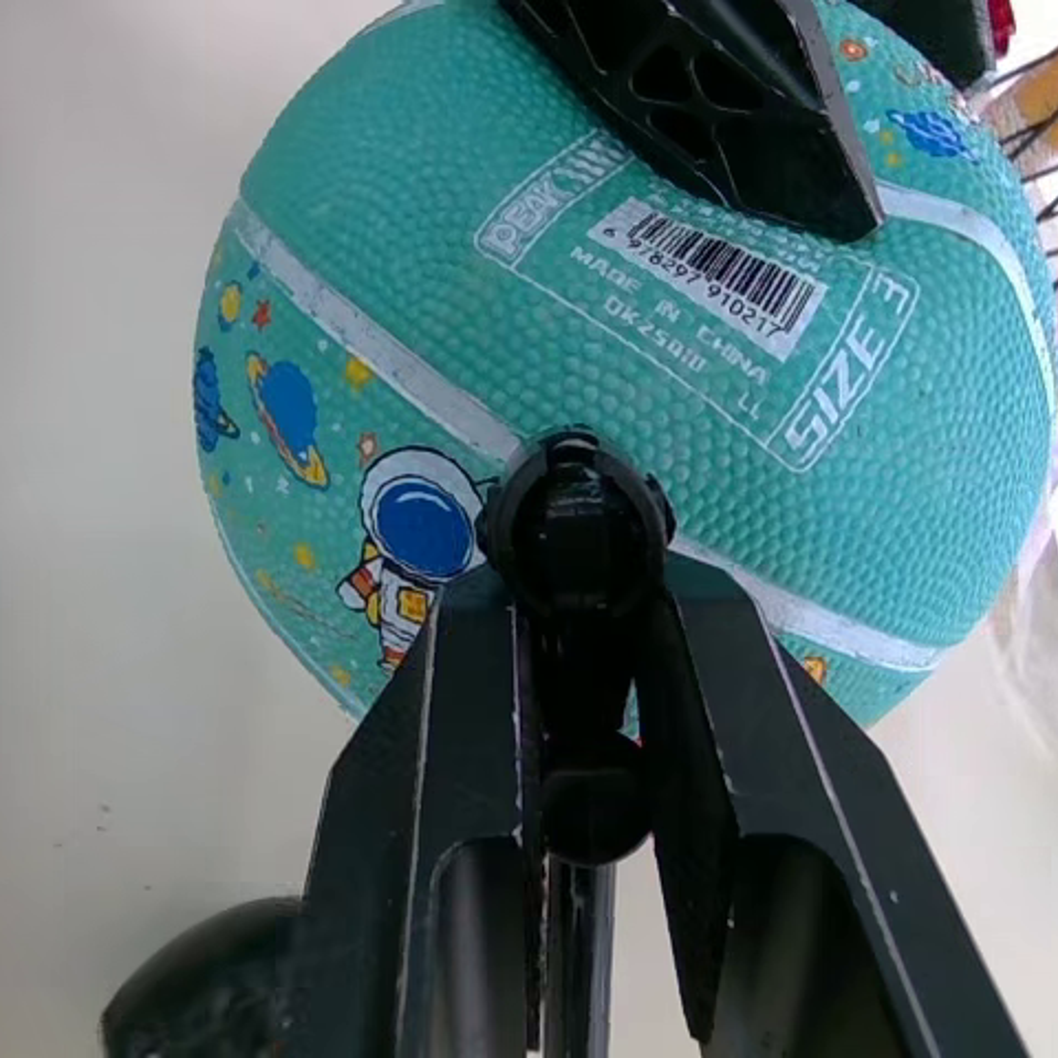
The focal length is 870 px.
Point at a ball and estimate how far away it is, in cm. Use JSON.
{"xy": [455, 274], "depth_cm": 10.8}
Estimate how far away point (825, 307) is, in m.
0.106
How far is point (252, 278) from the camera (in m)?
0.126
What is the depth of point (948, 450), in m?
0.110
